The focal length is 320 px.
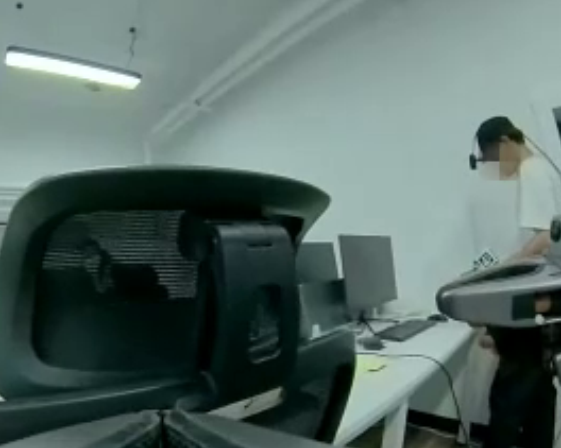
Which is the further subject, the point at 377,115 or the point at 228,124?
the point at 228,124

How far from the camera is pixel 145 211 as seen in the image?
0.197 metres

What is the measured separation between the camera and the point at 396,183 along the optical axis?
7.552ft

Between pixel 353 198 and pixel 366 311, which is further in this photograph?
pixel 353 198

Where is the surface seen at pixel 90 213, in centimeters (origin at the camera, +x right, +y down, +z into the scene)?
(-12.1, -0.9, 18.3)

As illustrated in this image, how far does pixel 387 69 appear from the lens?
7.672 ft

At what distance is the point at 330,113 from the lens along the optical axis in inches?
103.46

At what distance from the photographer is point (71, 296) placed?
19.2 centimetres

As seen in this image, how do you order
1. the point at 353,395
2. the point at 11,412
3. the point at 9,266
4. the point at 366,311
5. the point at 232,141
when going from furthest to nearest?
the point at 232,141, the point at 366,311, the point at 353,395, the point at 9,266, the point at 11,412

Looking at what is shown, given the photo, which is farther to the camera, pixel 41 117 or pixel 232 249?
pixel 41 117

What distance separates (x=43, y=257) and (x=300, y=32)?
2960 millimetres

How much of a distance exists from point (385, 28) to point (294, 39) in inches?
29.60

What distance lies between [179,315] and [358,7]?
2.959 meters

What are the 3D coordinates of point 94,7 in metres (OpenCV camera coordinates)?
(-1.481, -2.026, 2.281)

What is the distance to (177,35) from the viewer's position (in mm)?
2923

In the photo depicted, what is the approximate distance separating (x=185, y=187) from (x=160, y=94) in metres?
4.167

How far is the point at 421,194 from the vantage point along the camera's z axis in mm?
2192

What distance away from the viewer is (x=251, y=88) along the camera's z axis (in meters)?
3.170

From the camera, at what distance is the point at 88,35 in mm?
2539

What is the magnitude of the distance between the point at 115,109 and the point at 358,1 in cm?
302.6

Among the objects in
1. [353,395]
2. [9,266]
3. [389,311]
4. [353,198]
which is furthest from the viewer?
[353,198]

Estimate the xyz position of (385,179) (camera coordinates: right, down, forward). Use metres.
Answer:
(0.734, -0.309, 2.347)

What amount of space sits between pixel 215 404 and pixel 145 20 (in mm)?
3394
